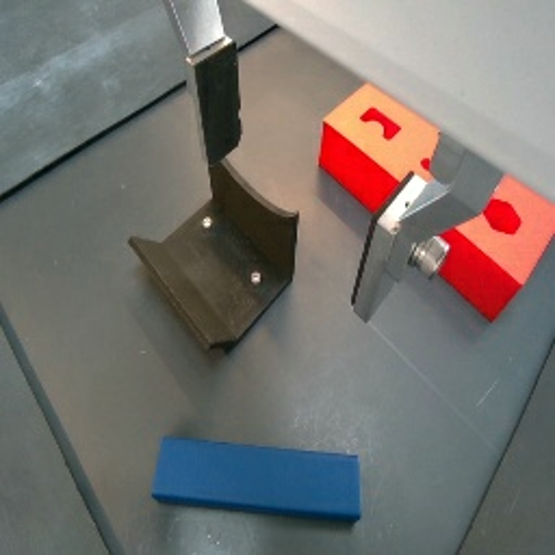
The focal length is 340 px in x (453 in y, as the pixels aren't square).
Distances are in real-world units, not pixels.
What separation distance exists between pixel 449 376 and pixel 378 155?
0.582ft

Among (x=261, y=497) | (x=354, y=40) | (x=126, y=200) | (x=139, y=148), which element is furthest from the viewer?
(x=139, y=148)

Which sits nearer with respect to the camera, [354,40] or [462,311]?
[354,40]

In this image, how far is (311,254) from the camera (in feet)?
1.18

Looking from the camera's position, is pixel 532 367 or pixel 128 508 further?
pixel 532 367

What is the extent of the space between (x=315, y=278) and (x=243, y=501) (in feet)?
0.57

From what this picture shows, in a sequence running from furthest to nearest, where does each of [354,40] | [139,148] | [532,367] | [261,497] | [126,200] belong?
[139,148] > [126,200] > [532,367] > [261,497] > [354,40]

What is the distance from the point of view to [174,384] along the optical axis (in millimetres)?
296

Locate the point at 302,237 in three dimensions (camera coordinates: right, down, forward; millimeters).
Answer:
(34, -33, 369)

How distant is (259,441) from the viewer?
0.28m

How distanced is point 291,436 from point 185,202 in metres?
0.23

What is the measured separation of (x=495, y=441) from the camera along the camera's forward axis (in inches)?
10.92

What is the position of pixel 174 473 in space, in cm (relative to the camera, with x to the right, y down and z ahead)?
(-7.0, 10.7, 24.5)

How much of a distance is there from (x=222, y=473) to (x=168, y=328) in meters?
0.12

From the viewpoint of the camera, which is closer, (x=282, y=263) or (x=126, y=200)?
(x=282, y=263)

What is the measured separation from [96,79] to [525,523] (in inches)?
21.33

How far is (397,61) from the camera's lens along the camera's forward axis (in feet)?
0.23

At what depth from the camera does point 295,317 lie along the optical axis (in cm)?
32.6

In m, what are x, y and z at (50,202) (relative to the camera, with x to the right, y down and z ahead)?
(-0.254, -0.065, 0.386)

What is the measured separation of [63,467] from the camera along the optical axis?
0.26 meters

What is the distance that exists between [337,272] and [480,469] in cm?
17.5

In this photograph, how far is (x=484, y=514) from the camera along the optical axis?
0.24 meters

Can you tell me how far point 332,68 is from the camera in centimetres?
51.2
